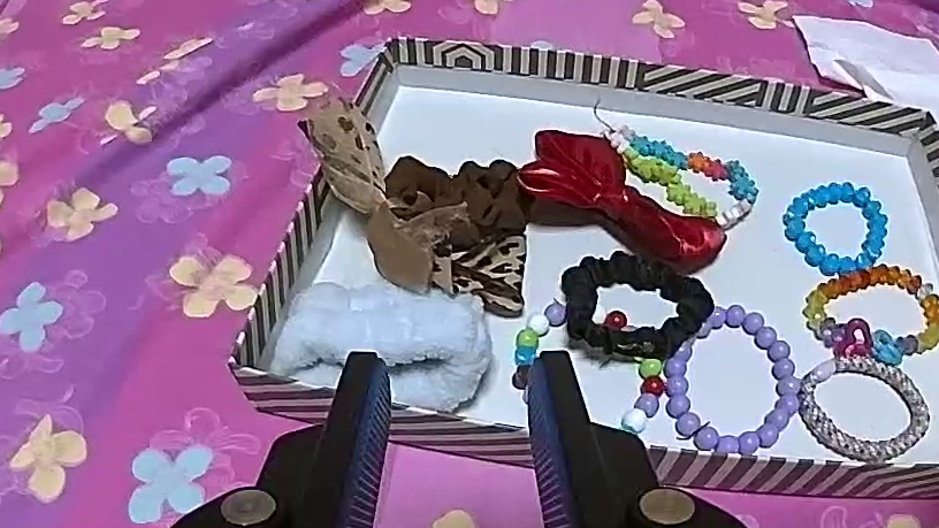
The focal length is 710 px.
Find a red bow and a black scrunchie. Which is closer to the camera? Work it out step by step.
Red bow: pixel (579, 169), depth ≈ 34.4 cm
Black scrunchie: pixel (586, 278), depth ≈ 30.8 cm
Compare the depths: 30.8 < 34.4
Closer to the camera: black scrunchie
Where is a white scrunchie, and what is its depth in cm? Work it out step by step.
Location: (433, 345)
Endpoints: (286, 320), (490, 361)
Size in the image = √((490 − 286)² + (361 − 320)²) = 208 px
Real size ≈ 7.9 cm
Distance from the camera = focal length × real size / size in the image = 710 × 7.9 / 208 = 27.0 cm
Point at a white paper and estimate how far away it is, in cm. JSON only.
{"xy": [899, 70], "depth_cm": 43.2}
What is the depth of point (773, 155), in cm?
37.9
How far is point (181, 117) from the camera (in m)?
0.407
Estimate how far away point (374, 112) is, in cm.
39.0
